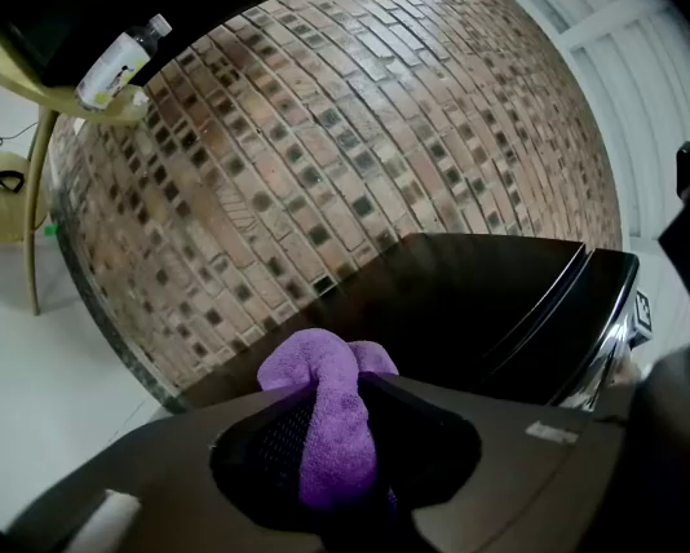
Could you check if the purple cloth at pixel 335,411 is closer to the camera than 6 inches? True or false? True
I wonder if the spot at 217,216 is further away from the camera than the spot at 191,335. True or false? False
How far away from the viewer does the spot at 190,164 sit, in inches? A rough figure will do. Approximately 15 inches
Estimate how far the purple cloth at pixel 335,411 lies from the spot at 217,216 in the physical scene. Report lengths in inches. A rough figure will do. Approximately 19 inches
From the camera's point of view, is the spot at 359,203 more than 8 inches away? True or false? True
